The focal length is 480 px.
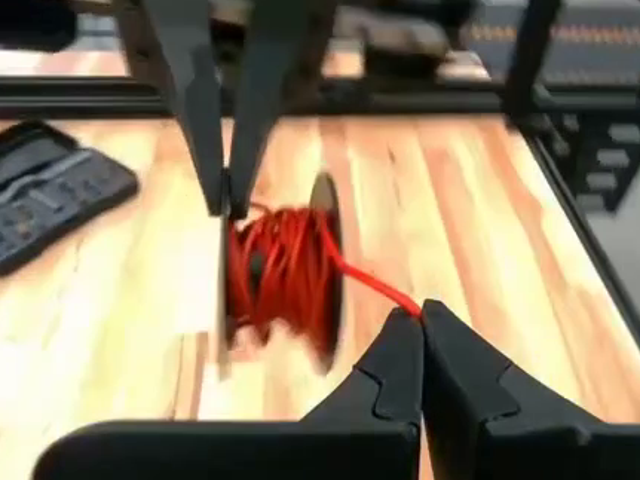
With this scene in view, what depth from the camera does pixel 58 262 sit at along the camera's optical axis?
0.485m

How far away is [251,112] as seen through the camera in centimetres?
15.9

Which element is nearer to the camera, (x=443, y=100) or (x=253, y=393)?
(x=253, y=393)

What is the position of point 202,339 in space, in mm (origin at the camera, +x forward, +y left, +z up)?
(420, 97, -84)

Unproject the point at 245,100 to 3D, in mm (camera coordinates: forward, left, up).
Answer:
(159, 23, 45)

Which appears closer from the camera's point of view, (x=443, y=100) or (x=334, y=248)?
(x=334, y=248)

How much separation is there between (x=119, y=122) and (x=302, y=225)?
569mm

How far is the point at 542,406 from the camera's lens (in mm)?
58

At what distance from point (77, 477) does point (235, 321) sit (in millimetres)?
122

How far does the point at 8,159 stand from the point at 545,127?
0.663 m

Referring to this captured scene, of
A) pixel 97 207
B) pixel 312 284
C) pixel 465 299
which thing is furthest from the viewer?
pixel 97 207

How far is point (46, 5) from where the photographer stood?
6.65 inches

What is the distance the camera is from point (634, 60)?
2.414m

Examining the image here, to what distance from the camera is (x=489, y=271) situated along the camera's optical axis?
462mm

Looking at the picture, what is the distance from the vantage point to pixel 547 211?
518 mm

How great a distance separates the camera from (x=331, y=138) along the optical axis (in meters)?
0.621

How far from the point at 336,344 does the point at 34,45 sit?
0.470 ft

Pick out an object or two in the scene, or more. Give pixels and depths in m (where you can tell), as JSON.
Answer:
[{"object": "small black reel", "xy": [281, 274], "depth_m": 0.151}, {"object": "red wire", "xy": [404, 306]}]
